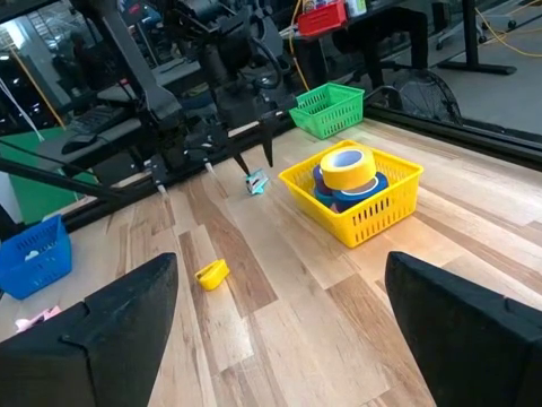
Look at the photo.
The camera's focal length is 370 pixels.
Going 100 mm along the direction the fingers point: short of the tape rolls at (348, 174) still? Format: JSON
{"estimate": true}
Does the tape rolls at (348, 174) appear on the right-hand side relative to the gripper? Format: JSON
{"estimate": true}
